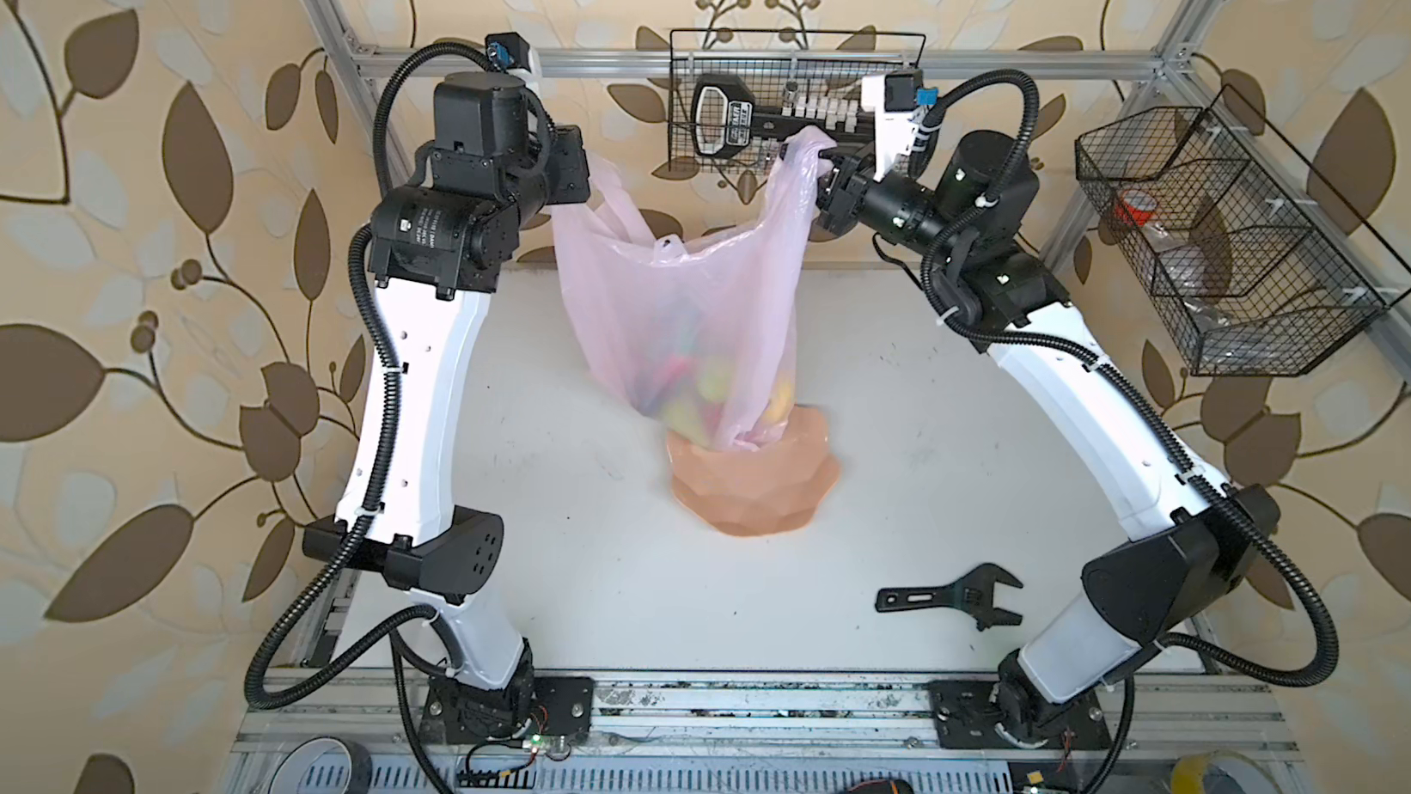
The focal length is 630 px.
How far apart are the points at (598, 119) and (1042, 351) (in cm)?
77.1
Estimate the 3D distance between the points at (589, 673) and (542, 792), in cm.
12.7
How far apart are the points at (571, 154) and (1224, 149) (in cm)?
80.7
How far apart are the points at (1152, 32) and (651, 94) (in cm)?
73.2
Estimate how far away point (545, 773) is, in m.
0.72
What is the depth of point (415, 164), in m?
0.46
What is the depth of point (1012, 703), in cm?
66.5
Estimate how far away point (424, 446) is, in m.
0.43
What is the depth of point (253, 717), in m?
0.76
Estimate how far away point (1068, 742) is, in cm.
73.2
